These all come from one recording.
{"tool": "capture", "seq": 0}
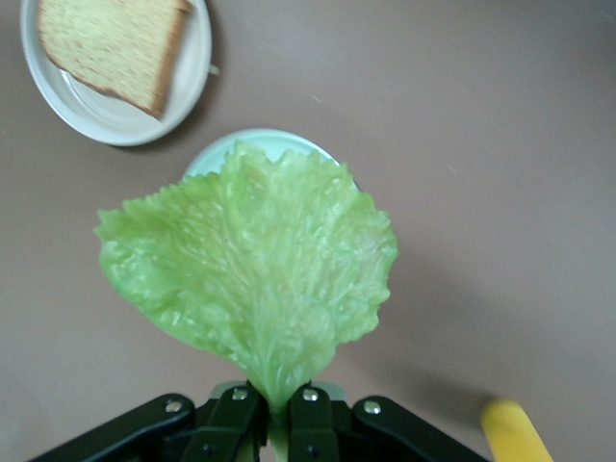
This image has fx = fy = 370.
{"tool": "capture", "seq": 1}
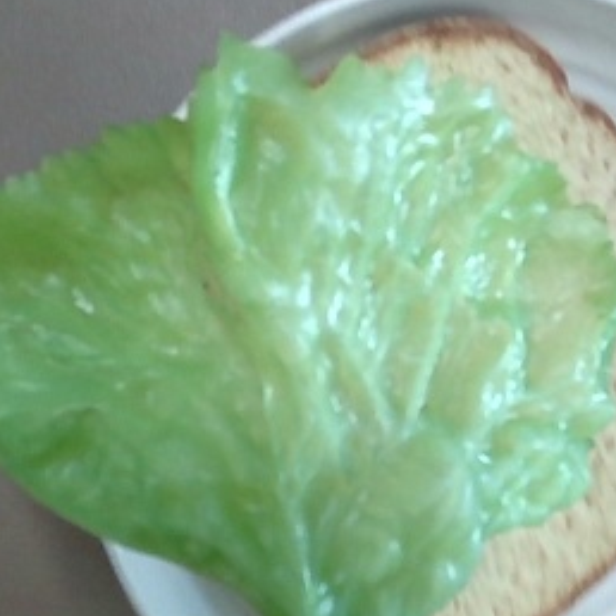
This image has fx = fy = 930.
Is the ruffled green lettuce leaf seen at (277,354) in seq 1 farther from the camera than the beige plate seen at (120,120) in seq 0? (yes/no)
no

